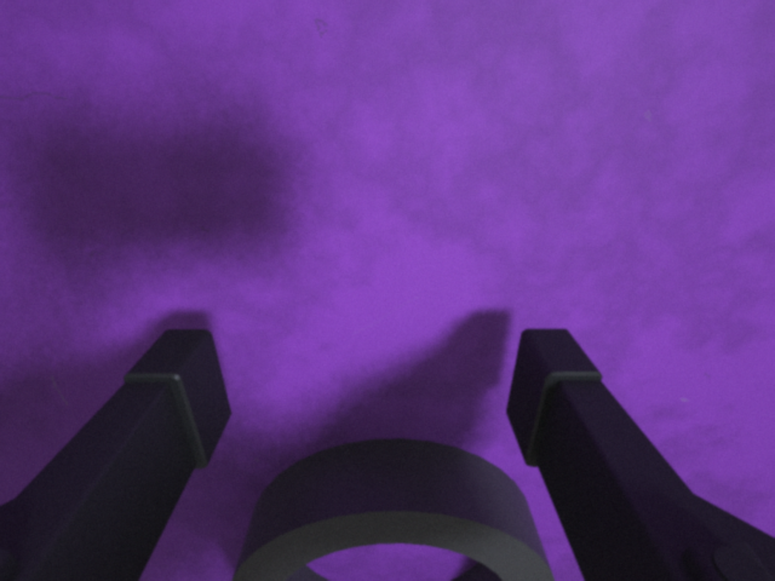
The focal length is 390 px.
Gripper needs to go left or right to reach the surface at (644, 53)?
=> right
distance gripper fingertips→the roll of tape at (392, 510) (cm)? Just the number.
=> 4.0
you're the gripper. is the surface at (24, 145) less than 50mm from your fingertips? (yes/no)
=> no
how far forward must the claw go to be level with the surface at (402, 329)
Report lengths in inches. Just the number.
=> 0.7
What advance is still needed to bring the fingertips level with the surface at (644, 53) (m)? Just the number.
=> 0.018
